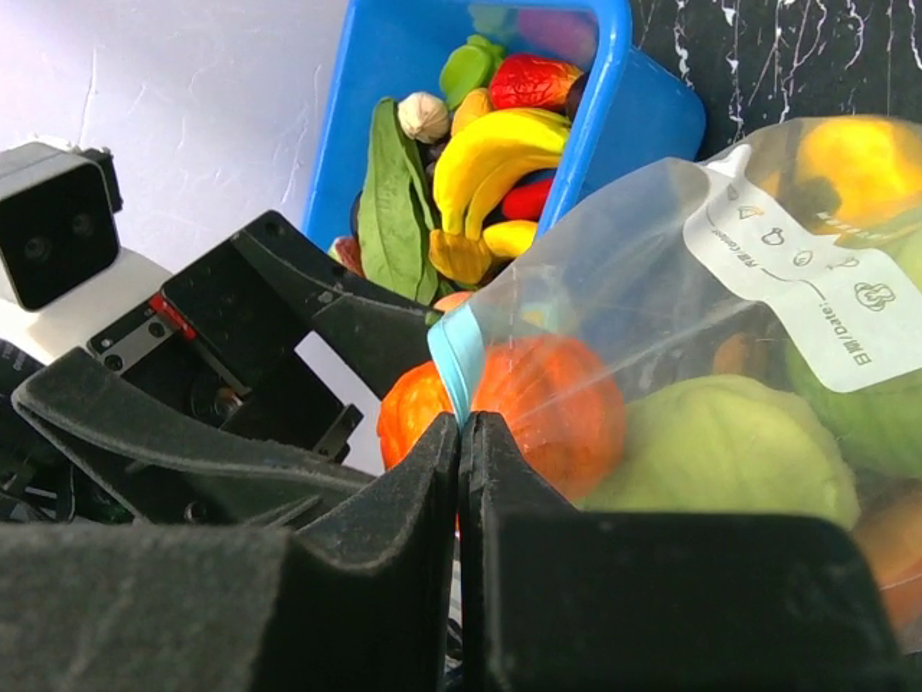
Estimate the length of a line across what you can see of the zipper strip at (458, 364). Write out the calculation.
Physical size: about 1.3 cm
Opposite edges: (439, 373), (485, 354)
Size in pixels = sqrt((485 - 439)^2 + (373 - 354)^2) = 50 px
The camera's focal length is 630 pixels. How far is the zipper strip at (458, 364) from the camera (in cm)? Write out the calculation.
Depth = focal length * physical size / size in pixels = 630 * 1.3 / 50 = 16.4 cm
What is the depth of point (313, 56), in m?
0.690
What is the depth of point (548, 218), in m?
0.342
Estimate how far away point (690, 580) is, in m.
0.032
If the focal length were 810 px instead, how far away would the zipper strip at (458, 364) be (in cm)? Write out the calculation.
Depth = focal length * physical size / size in pixels = 810 * 1.3 / 50 = 21.1 cm
